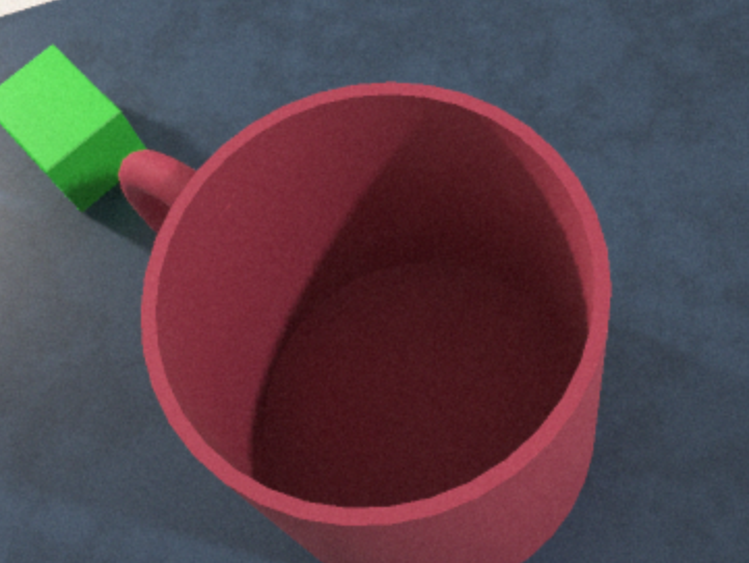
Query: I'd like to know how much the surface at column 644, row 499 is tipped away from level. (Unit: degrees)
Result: 0°
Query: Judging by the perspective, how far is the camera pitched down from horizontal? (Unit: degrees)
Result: 66°
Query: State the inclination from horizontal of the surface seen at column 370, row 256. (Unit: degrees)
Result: 90°
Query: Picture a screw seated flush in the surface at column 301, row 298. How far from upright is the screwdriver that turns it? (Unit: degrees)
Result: 90°
